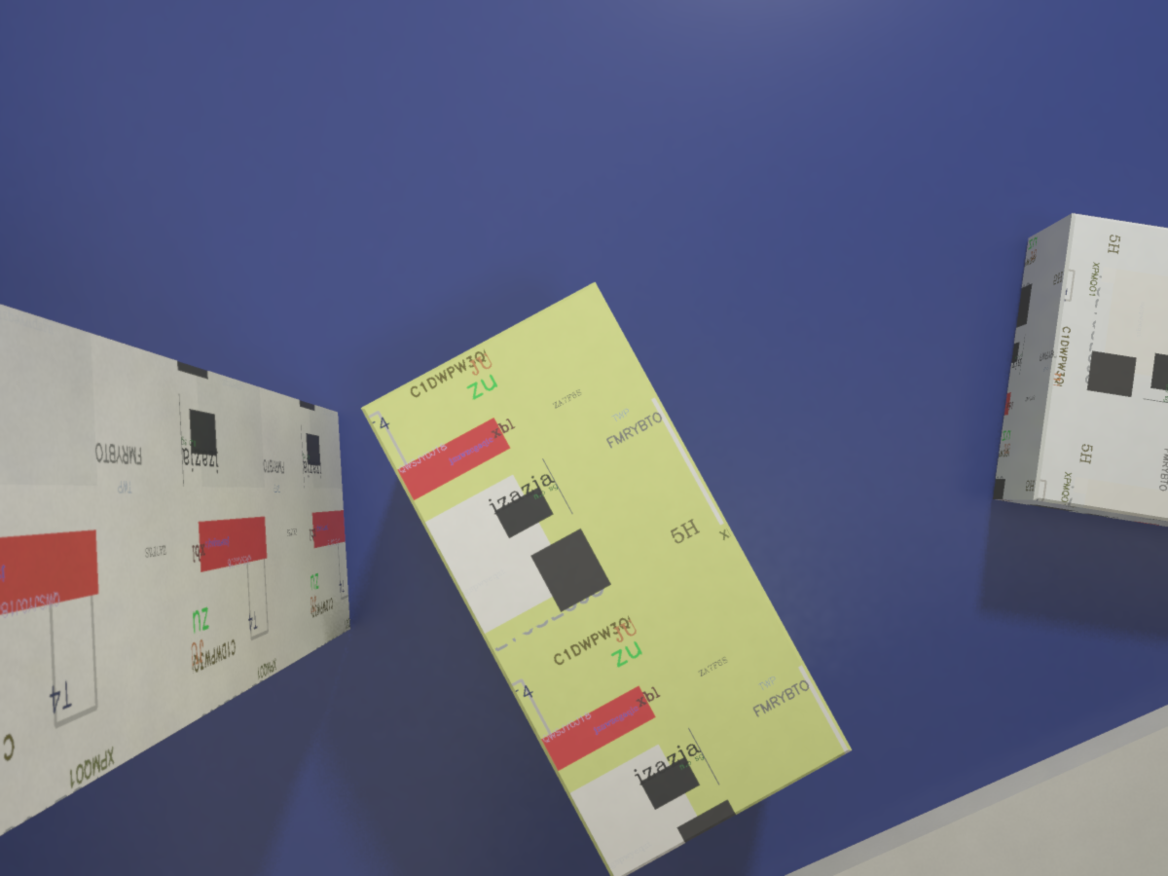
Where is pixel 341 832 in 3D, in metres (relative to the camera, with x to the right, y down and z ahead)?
(-0.073, 0.119, 0.312)

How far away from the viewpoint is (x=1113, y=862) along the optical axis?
29.8 cm

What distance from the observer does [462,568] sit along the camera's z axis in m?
0.239

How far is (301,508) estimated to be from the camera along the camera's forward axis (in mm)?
269

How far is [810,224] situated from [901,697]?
0.148 metres

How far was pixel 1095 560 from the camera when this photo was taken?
31.6 centimetres

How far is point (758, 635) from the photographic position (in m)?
0.239

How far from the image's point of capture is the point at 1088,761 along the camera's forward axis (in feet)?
0.984

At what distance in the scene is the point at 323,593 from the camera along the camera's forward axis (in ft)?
0.939

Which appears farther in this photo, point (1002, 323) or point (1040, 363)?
point (1002, 323)

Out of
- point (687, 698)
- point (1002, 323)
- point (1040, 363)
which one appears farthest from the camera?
point (1002, 323)

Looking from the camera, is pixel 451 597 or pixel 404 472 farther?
pixel 451 597

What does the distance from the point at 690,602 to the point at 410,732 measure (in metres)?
0.119

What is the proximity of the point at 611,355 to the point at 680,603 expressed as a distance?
0.060 meters

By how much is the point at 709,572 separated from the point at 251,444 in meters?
0.108

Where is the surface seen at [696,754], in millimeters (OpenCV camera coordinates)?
(26, 73, 237)

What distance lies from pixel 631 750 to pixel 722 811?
2.5cm

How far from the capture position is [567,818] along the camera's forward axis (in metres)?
0.312

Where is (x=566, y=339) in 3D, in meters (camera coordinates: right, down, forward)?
(-0.004, -0.023, 0.242)

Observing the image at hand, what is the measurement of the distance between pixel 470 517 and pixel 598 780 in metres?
0.067

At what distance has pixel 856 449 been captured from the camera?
1.044 ft

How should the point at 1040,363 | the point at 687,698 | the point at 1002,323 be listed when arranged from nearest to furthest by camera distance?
the point at 687,698, the point at 1040,363, the point at 1002,323

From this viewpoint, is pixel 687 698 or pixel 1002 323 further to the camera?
pixel 1002 323
